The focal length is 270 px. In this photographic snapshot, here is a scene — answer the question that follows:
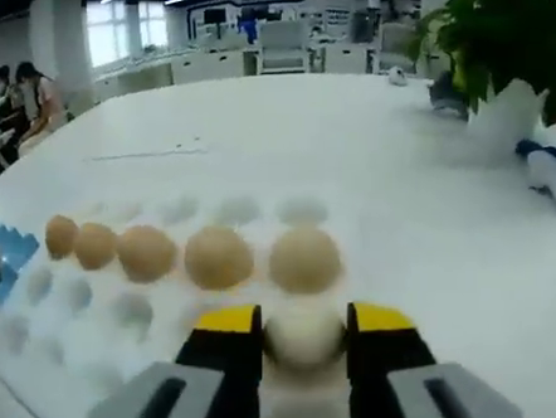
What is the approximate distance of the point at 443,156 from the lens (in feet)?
1.003

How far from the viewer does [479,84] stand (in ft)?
0.811

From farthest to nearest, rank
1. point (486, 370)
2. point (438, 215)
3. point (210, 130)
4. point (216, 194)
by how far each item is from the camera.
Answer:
1. point (210, 130)
2. point (216, 194)
3. point (438, 215)
4. point (486, 370)

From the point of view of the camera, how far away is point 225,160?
0.337m

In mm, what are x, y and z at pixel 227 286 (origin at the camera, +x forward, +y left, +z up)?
(146, 30, -45)

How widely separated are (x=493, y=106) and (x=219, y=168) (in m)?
0.410

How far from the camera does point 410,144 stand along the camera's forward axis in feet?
1.113

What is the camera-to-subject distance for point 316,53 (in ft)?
7.075

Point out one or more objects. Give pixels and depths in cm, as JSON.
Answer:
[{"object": "egg", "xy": [303, 334], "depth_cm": 9.7}, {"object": "white tray", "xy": [151, 305], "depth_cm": 14.0}]

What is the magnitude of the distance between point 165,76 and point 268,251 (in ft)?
12.623

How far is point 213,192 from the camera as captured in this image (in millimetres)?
280

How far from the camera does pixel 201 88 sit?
76.3 centimetres

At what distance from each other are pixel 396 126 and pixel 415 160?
12.7 cm

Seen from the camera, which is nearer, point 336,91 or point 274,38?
point 336,91

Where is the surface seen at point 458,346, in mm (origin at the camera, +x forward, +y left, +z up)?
(118, -106, -89)

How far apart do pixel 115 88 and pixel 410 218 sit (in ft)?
11.035

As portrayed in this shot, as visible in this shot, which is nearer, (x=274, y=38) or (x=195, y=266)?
(x=195, y=266)

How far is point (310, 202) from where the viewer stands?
252mm
